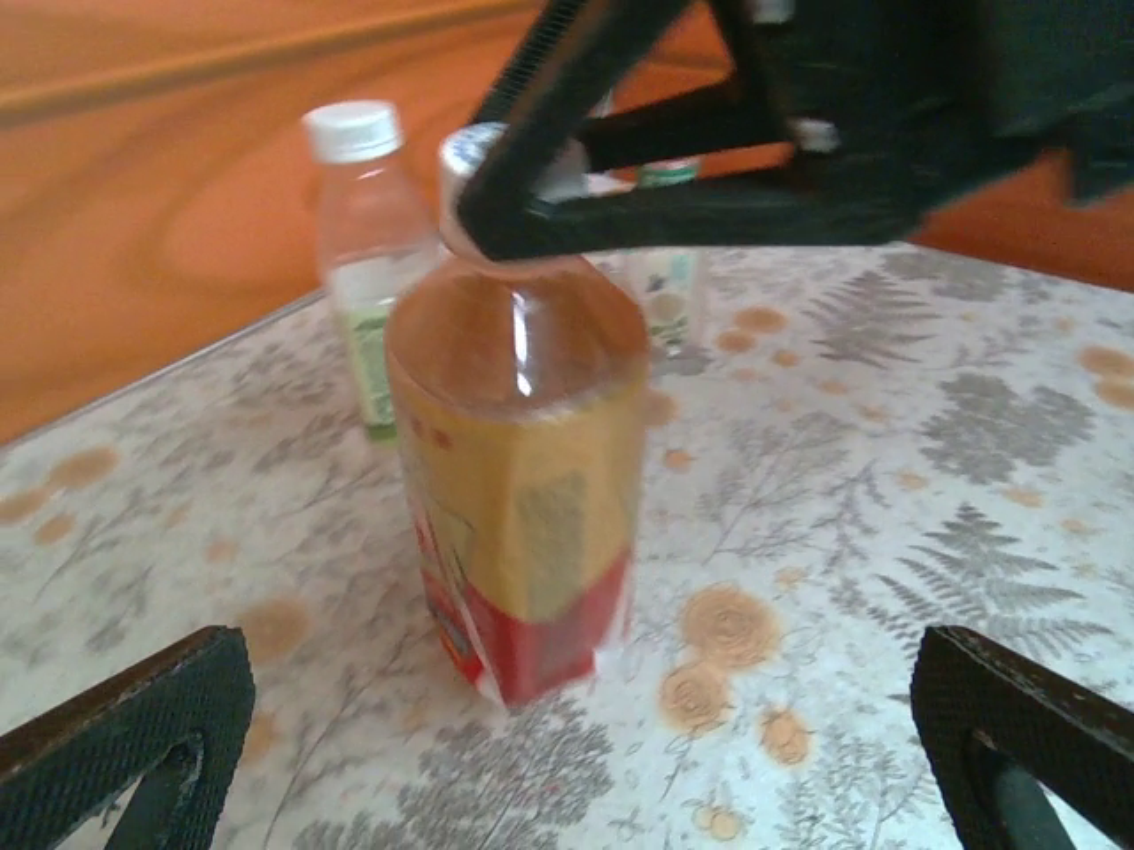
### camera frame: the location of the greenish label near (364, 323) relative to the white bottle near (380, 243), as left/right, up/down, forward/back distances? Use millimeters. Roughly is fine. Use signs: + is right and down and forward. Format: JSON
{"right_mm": -10, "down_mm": 37, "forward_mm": 10}

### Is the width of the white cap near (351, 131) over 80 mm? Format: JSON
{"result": false}

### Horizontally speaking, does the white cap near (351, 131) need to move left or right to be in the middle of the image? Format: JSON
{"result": "right"}

